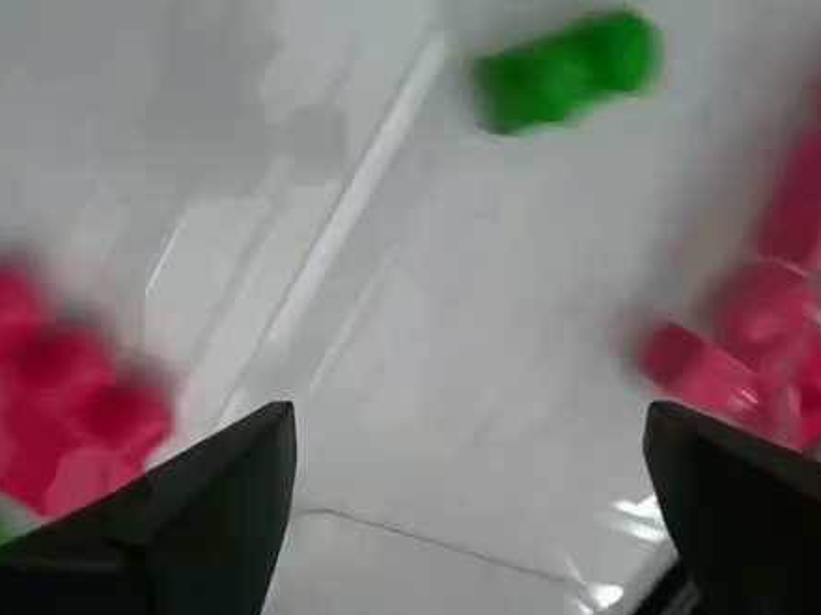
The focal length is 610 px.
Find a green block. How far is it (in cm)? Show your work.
Location: (566, 69)
Endpoints: (478, 108), (660, 35)
Size in pixels = √((660 − 478)² + (108 − 35)²) = 196 px
Real size ≈ 7.3 cm
Depth = focal length × real size / size in pixels = 610 × 7.3 / 196 = 22.7 cm
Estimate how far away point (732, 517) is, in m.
0.082
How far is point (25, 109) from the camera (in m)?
0.214
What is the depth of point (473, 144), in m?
0.266
